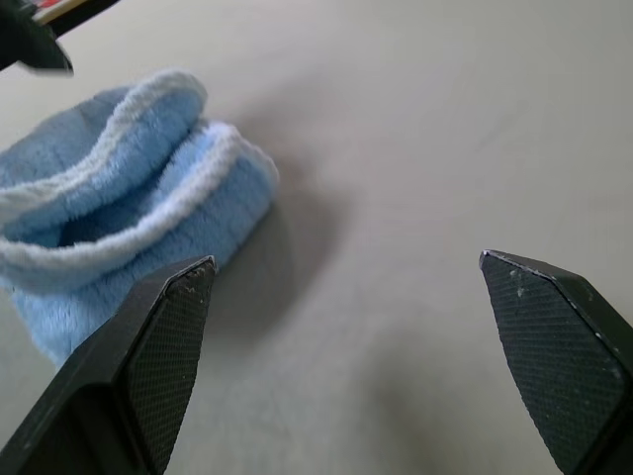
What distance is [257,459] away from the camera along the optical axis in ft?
0.404

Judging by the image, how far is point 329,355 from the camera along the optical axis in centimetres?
13.6

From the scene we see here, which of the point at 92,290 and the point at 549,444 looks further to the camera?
the point at 92,290

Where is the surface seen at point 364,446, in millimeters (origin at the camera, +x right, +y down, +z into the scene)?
(15, 62, 115)

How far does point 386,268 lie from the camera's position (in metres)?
0.150

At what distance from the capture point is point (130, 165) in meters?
0.160

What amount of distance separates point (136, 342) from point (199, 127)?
13.5 cm

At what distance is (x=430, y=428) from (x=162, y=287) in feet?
0.276

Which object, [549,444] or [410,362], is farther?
[410,362]

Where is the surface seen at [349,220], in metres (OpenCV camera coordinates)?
(0.016, -0.007, 0.171)

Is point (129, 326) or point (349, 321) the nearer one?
point (129, 326)

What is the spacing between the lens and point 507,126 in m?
0.179

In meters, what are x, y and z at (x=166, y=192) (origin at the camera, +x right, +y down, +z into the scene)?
(-0.060, -0.019, 0.161)

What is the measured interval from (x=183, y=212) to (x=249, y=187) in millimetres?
32

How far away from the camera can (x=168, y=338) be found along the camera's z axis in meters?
0.070

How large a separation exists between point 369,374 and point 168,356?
77 mm

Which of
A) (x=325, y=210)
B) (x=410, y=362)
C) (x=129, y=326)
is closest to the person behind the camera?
(x=129, y=326)

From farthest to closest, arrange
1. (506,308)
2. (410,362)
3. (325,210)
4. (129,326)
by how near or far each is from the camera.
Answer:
(325,210)
(410,362)
(506,308)
(129,326)

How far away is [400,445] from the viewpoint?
0.363 ft

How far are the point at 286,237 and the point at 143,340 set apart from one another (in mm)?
116

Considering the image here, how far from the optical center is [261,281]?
16.5 centimetres

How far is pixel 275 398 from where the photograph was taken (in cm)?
13.3
